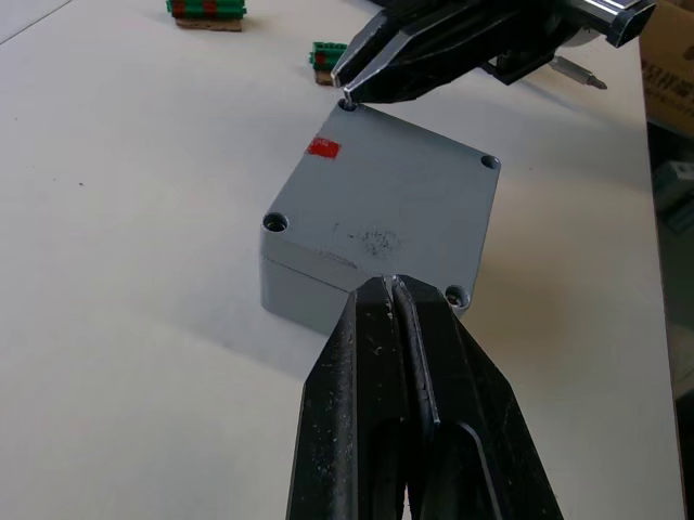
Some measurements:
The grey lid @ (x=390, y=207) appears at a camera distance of 147 mm.
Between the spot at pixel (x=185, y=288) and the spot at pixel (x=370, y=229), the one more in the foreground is the spot at pixel (x=370, y=229).
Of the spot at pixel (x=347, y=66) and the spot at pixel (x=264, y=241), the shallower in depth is the spot at pixel (x=264, y=241).
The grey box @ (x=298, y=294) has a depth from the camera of 157 mm.
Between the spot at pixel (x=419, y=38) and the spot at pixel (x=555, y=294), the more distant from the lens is the spot at pixel (x=555, y=294).
